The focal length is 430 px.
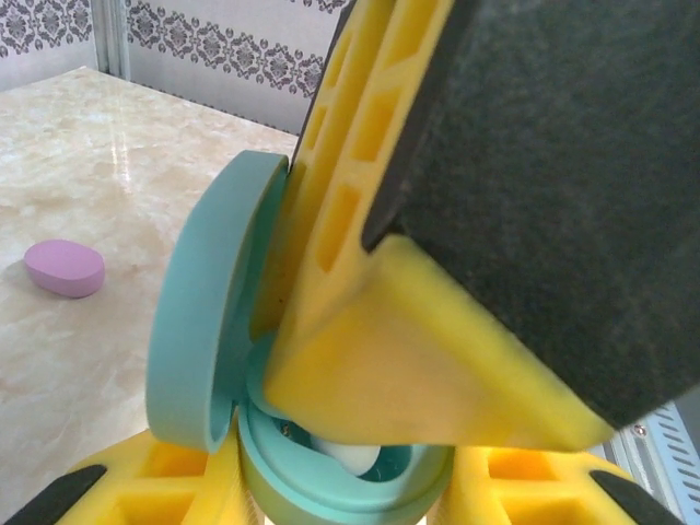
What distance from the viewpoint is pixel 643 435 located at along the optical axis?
1.212 ft

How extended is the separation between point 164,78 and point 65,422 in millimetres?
670

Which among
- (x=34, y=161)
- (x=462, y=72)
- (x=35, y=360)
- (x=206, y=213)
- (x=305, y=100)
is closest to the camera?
(x=462, y=72)

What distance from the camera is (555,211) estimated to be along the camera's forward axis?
3.5cm

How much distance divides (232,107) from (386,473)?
2.576 feet

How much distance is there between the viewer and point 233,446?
0.222 feet

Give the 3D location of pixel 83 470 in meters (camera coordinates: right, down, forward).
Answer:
(-0.037, 0.029, 0.061)

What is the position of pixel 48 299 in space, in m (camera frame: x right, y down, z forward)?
(-0.233, 0.026, 0.338)

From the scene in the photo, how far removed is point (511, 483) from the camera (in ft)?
0.197

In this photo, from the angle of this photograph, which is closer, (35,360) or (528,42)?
(528,42)

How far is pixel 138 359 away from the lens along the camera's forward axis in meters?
0.315

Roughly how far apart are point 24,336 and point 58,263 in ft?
0.200

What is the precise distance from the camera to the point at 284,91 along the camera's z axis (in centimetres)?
72.2

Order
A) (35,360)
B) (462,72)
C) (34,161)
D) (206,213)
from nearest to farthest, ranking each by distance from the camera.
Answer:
(462,72) < (206,213) < (35,360) < (34,161)

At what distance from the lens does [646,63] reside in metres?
0.032

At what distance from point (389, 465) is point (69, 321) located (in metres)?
0.335

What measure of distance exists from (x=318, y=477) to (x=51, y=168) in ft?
1.750

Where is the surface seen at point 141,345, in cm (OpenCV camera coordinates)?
(-15.3, 6.0, 32.5)

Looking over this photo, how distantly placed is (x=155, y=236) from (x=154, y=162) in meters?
0.151

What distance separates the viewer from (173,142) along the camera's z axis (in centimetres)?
57.7

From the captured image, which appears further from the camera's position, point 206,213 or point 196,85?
point 196,85

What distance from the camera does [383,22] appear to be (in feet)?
0.211

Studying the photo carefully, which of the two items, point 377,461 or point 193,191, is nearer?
point 377,461
